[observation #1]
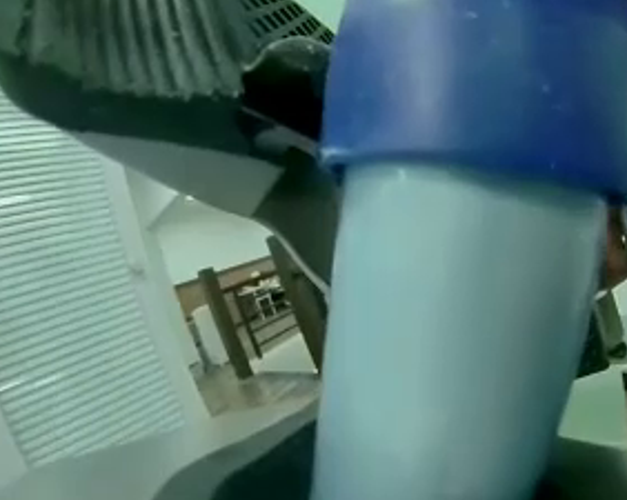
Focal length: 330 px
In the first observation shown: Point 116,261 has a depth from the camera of 33.8 inches.
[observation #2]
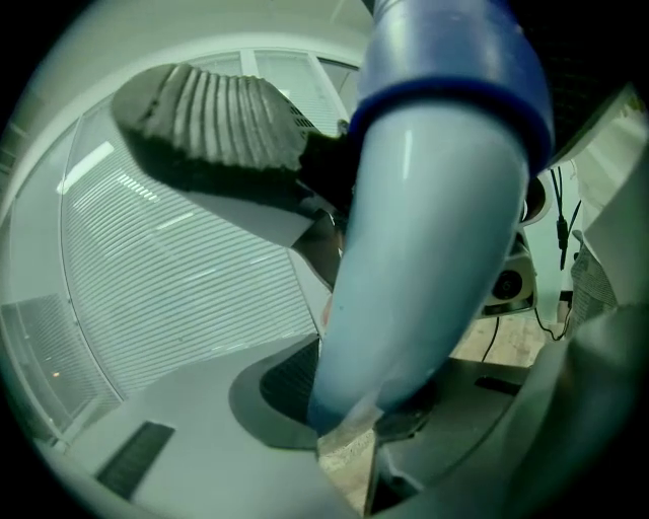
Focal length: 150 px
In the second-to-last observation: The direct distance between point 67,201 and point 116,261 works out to 8.2 inches.
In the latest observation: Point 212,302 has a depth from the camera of 19.5 inches.
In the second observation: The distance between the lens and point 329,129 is 26.8 inches.
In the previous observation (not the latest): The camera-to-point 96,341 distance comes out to 30.5 inches.
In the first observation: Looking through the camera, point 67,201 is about 31.3 inches away.
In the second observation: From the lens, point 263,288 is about 22.7 inches away.
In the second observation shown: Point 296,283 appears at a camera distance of 24.8 inches.
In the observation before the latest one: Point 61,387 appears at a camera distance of 27.0 inches.
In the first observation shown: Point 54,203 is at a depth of 30.3 inches.
